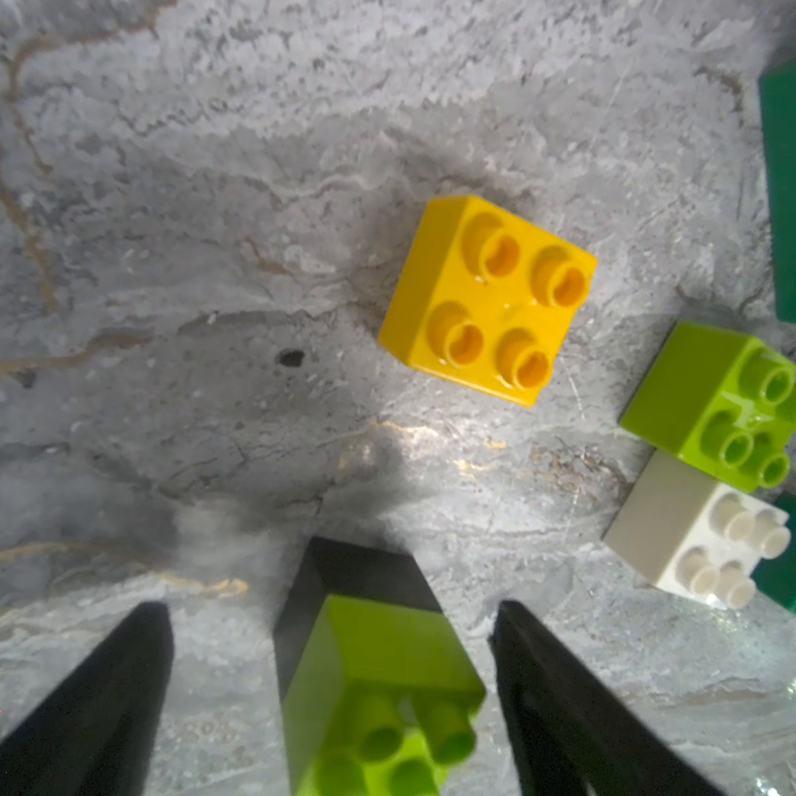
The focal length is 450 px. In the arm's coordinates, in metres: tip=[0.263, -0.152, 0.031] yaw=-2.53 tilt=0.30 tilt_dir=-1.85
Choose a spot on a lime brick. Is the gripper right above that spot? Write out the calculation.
Lime brick: pixel (377, 696)
Where the gripper would land: (334, 633)
Offset right in the picture ≈ 0.002 m
Offset up in the picture ≈ 0.007 m, after correcting for the viewing angle (in raw pixels, the point is below the landing spot)
Picture right, in the arm's axes = (cos(yaw), sin(yaw)) = (cos(-2.53), sin(-2.53)) = (-0.819, -0.574)
Picture up, in the arm's axes = (-sin(yaw), cos(yaw)) = (0.574, -0.819)
Move = offset right · picture right + offset up · picture up = 0.002 · (-0.819, -0.574) + 0.007 · (0.574, -0.819) = (0.002, -0.007) m
Target = tip + move = (0.263, -0.152) + (0.002, -0.007) = (0.265, -0.159) m
Length of the move = √(0.002² + (-0.007)²) = 0.007 m
Lined up (within 0.02 m)? 0.007 < 0.02, so yes
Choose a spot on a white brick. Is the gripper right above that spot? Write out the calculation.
White brick: pixel (690, 540)
Where the gripper would land: (334, 633)
Offset right in the picture ≈ 0.099 m
Offset up in the picture ≈ 0.002 m
Picture right, in the arm's axes = (cos(yaw), sin(yaw)) = (cos(-2.53), sin(-2.53)) = (-0.819, -0.574)
Picture up, in the arm's axes = (-sin(yaw), cos(yaw)) = (0.574, -0.819)
Move = offset right · picture right + offset up · picture up = 0.099 · (-0.819, -0.574) + 0.002 · (0.574, -0.819) = (-0.080, -0.058) m
Target = tip + move = (0.263, -0.152) + (-0.080, -0.058) = (0.183, -0.210) m
Length of the move = √((-0.080)² + (-0.058)²) = 0.099 m
Lined up (within 0.02 m)? 0.099 ≥ 0.02, so no
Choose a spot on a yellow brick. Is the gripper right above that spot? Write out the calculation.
Yellow brick: pixel (487, 299)
Where the gripper would land: (334, 633)
Offset right in the picture ≈ 0.032 m
Offset up in the picture ≈ 0.064 m
Picture right, in the arm's axes = (cos(yaw), sin(yaw)) = (cos(-2.53), sin(-2.53)) = (-0.819, -0.574)
Picture up, in the arm's axes = (-sin(yaw), cos(yaw)) = (0.574, -0.819)
Move = offset right · picture right + offset up · picture up = 0.032 · (-0.819, -0.574) + 0.064 · (0.574, -0.819) = (0.011, -0.071) m
Target = tip + move = (0.263, -0.152) + (0.011, -0.071) = (0.274, -0.223) m
Length of the move = √(0.011² + (-0.071)²) = 0.072 m
Lined up (within 0.02 m)? 0.072 ≥ 0.02, so no
